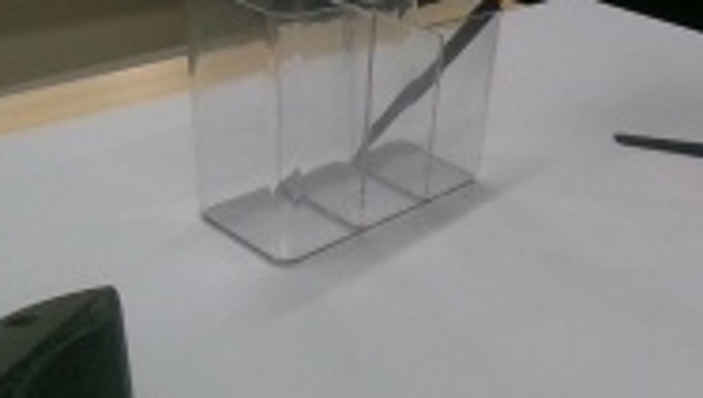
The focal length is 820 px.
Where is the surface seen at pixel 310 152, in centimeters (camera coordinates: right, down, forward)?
(-1.5, -1.7, 31.5)

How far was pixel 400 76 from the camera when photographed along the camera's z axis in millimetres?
332

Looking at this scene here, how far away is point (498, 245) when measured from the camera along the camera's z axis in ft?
1.146

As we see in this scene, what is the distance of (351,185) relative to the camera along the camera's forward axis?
339mm

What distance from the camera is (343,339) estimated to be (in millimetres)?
290

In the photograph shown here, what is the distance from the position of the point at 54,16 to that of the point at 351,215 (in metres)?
1.414

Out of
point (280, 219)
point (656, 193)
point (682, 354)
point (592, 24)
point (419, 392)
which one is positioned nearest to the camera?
point (419, 392)

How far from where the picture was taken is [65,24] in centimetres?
162.7

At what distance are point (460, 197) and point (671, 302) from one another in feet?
0.376

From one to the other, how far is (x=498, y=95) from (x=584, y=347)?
0.824ft

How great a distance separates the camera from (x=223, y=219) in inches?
13.69

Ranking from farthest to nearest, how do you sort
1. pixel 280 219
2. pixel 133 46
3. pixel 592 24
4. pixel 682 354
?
1. pixel 133 46
2. pixel 592 24
3. pixel 280 219
4. pixel 682 354

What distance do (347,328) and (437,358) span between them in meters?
0.036

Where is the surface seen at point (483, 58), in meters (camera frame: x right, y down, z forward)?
(0.060, -0.063, 0.366)

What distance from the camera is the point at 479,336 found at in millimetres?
293

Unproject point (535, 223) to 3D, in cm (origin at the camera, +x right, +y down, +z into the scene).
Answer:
(8.5, 1.1, 36.8)

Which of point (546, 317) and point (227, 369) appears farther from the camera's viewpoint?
point (546, 317)

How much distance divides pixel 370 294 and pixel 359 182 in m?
0.052

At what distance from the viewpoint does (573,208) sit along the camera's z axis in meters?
0.384

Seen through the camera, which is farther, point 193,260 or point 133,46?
point 133,46

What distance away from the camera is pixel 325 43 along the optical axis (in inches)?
11.76

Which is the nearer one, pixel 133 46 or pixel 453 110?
pixel 453 110

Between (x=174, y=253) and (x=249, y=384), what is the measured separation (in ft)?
0.288
